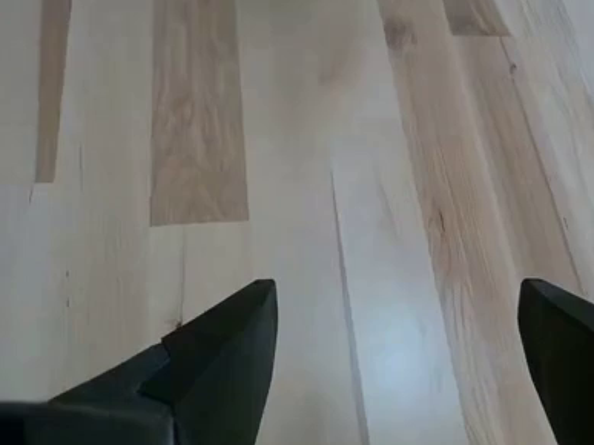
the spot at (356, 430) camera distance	211 mm
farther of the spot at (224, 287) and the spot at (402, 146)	The spot at (402, 146)
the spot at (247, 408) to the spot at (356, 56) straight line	244 mm
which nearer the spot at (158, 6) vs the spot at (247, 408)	The spot at (247, 408)
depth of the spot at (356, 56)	289 mm
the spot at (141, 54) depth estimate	279 mm
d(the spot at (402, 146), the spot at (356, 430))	145 mm
